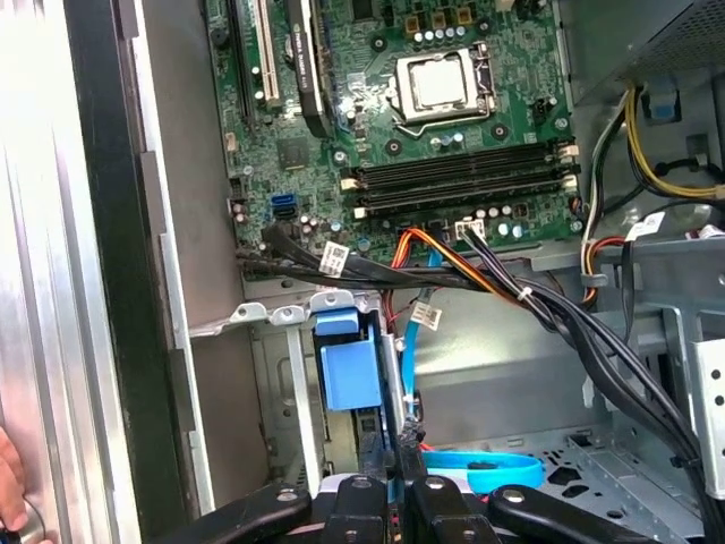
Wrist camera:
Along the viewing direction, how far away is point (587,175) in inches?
around 12.5 inches
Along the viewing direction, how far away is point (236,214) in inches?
around 12.5 inches
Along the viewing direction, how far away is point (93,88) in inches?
around 6.5 inches
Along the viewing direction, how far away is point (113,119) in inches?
around 6.5 inches
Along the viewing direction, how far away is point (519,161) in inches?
around 12.2 inches
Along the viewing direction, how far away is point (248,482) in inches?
around 10.8 inches
